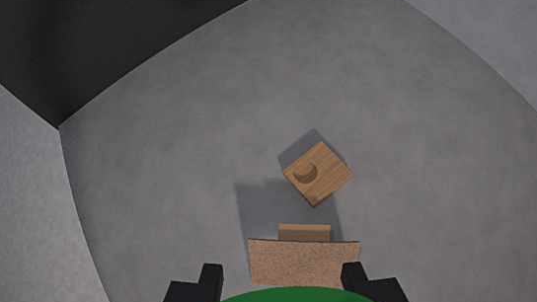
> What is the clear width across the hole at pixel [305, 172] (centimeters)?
4
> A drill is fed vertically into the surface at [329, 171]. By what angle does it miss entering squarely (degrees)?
0
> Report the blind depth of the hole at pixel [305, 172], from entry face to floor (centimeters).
1
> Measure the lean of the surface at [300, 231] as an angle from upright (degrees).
90
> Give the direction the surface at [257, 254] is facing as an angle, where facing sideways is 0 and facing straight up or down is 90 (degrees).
50
